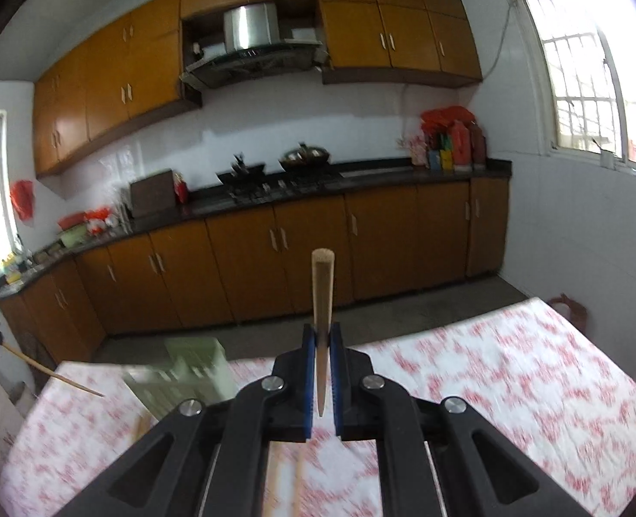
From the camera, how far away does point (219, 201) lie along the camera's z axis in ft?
4.804

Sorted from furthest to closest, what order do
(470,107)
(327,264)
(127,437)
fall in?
(470,107), (127,437), (327,264)

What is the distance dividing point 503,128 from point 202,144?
2.045 meters

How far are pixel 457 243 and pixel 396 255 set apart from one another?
419 millimetres

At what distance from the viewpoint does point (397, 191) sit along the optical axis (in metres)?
1.324

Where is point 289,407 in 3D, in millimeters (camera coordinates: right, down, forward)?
(-9, 45, 71)

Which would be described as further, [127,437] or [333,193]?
[333,193]

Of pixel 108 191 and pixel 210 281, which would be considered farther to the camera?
pixel 108 191

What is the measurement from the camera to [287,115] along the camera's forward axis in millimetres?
1614

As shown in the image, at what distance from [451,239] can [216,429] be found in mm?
1629

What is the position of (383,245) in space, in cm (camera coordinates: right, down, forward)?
(35.7, -7.5, 142.7)

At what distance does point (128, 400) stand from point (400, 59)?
1.891 m

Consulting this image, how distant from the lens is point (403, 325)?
1.352m

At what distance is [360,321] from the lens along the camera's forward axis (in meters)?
1.455

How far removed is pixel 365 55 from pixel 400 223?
1027mm

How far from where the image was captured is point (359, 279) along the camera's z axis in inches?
58.83

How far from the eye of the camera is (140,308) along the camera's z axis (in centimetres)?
141.5

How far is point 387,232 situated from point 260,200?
69.2 cm

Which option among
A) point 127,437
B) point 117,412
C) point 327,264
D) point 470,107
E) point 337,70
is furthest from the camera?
point 470,107

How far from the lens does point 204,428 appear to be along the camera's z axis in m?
0.060

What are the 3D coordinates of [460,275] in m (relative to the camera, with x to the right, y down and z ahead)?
(0.936, 0.105, 1.560)

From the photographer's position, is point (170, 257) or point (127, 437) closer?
point (127, 437)

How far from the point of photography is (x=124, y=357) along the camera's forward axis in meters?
1.294
